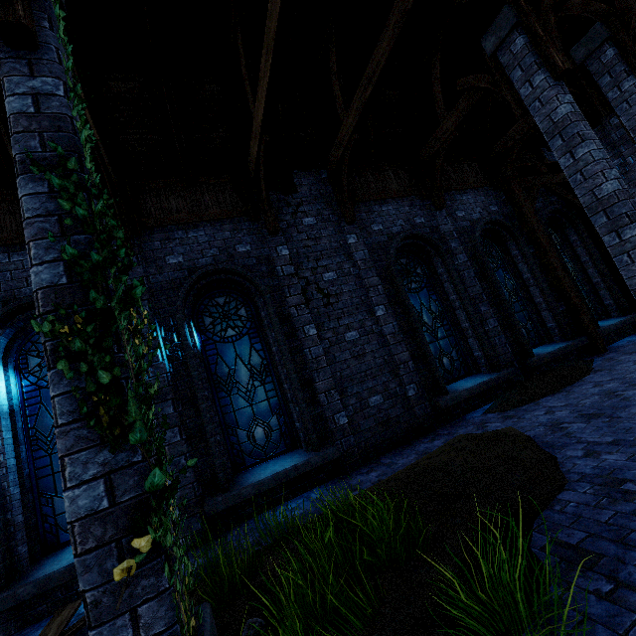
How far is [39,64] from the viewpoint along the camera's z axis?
2.80m

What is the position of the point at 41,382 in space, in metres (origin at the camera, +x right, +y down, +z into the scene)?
(-4.85, 1.12, 5.58)

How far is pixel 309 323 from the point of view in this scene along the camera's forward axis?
6914mm

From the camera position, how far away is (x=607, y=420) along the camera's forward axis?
4.45 meters

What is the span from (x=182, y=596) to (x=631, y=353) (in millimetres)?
10343

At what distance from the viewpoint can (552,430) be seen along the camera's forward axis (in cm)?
479

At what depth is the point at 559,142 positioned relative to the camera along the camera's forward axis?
19.1ft

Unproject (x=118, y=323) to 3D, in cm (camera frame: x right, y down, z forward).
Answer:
(-146, 4, 233)

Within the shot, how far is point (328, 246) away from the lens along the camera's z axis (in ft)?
25.4

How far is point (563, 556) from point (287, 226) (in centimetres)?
702

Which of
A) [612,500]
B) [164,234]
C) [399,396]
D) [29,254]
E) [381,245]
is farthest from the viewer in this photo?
[381,245]

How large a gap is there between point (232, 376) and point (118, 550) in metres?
4.62

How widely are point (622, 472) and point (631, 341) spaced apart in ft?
28.2

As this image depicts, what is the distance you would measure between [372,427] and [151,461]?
5.16 metres

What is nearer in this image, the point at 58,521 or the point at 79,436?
the point at 79,436

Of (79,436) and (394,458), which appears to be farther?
(394,458)

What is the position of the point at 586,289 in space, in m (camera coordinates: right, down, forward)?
(9.14, -0.96, 10.81)

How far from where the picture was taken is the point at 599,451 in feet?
12.1

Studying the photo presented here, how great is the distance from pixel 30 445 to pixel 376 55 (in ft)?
29.5

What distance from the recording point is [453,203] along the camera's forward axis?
953cm

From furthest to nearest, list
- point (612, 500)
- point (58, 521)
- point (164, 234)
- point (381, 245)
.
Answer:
point (381, 245) → point (164, 234) → point (58, 521) → point (612, 500)

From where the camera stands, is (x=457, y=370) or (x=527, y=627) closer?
(x=527, y=627)

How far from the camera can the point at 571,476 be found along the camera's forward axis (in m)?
3.39
